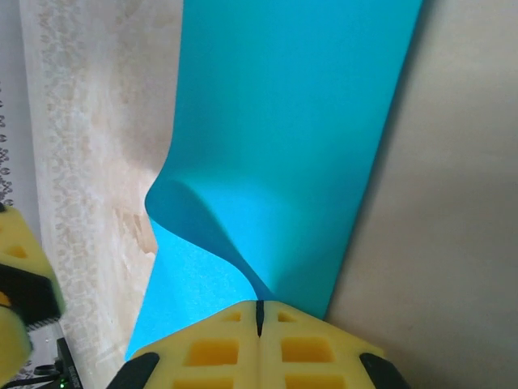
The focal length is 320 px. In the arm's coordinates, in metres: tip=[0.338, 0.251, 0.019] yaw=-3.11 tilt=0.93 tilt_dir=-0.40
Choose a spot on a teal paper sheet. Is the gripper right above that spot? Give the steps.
Teal paper sheet: at (286, 81)
Going straight down, the gripper lands at: (281, 310)
Gap right in the picture ~ 0.005 m
Gap up in the picture ~ 0.067 m
Picture right, in the arm's axes = (cos(yaw), sin(yaw)) = (cos(-3.11), sin(-3.11)) = (-1.000, -0.032)
Picture up, in the arm's axes = (-sin(yaw), cos(yaw)) = (0.032, -1.000)
Move = gap right * picture right + gap up * picture up = 0.005 * (-1.000, -0.032) + 0.067 * (0.032, -1.000) = (-0.003, -0.067) m
Target = tip + move = (0.338, 0.251) + (-0.003, -0.067) = (0.335, 0.184) m
Distance to move = sqrt((-0.003)**2 + (-0.067)**2) = 0.067 m
Lined up (within 0.02 m)? 0.067 >= 0.02, so no
